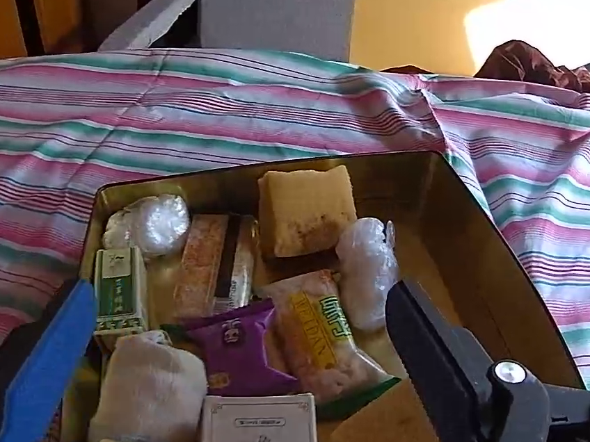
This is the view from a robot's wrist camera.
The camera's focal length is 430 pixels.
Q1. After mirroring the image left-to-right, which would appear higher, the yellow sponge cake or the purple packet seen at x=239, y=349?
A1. the yellow sponge cake

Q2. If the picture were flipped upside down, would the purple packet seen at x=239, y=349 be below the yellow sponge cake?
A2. no

